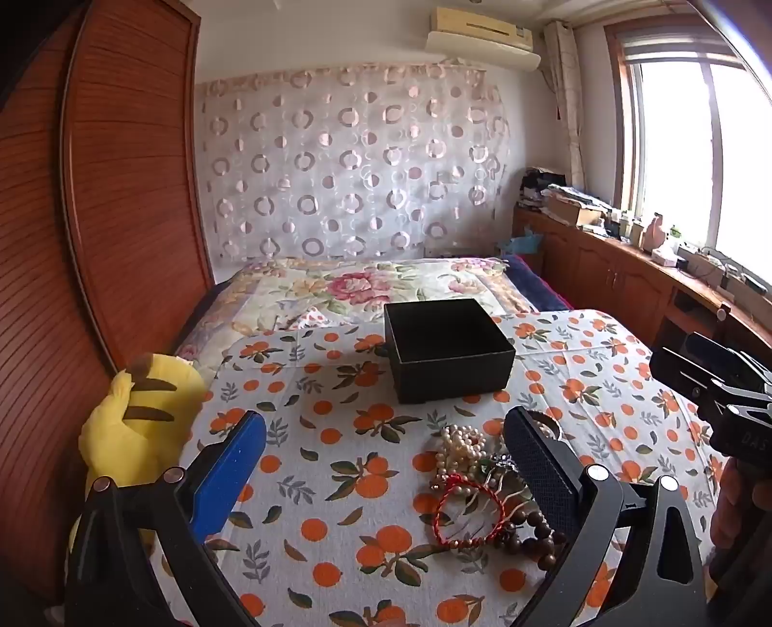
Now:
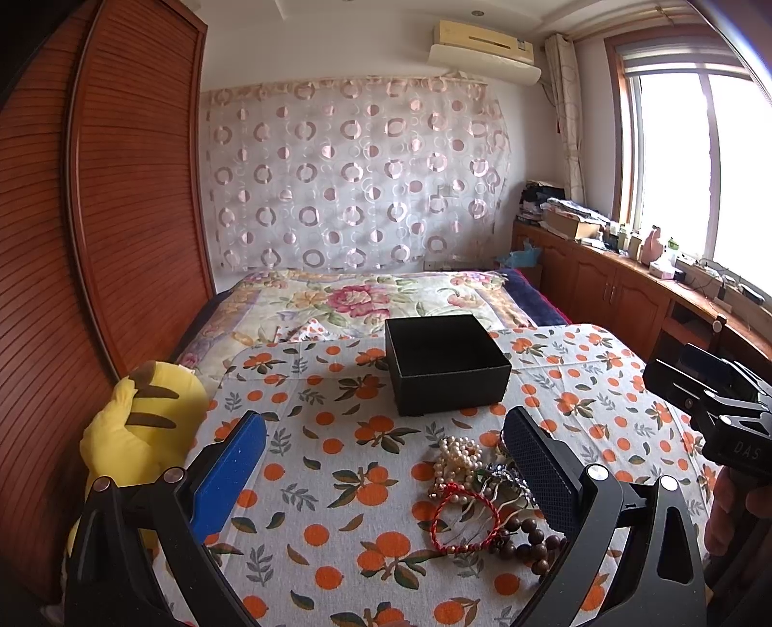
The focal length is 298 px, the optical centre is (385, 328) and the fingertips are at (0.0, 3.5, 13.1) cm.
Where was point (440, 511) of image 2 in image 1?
[442, 503]
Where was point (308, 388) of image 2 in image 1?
[305, 377]
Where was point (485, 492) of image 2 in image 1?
[490, 483]
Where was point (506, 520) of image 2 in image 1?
[511, 512]
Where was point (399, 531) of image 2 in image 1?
[400, 525]
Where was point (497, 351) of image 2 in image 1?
[500, 336]
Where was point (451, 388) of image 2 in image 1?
[453, 375]
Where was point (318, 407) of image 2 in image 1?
[316, 395]
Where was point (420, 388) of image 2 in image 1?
[421, 374]
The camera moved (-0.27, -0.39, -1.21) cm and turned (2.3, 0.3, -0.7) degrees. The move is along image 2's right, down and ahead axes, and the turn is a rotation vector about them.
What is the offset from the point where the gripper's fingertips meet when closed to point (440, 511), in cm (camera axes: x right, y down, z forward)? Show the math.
Same point in image 1: (442, 503)
Lens distortion: too large to triangulate
Depth by eye ≈ 21.8 cm
Right of the camera ≈ 4.7 cm
Down from the camera ≈ 15.7 cm
From the fingertips = (right, down, depth) − fingertips = (4.7, 15.7, 21.8) − (0.0, 3.5, 13.1) = (4.7, 12.2, 8.7) cm
Would the fingertips close on that exact spot? no
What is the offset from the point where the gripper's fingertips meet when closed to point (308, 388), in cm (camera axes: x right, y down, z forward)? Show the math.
Same point in image 1: (305, 377)
Lens distortion: small
With the camera's turn undone = (305, 377) rotated by (-2.3, -0.3, 0.7) degrees = (302, 388)
Parallax in x = 302 − 308 = -6 px, too small to triangulate
Depth by eye ≈ 36.3 cm
Right of the camera ≈ -9.8 cm
Down from the camera ≈ 7.7 cm
From the fingertips = (right, down, depth) − fingertips = (-9.8, 7.7, 36.3) − (0.0, 3.5, 13.1) = (-9.8, 4.2, 23.2) cm
Would the fingertips close on that exact spot? no
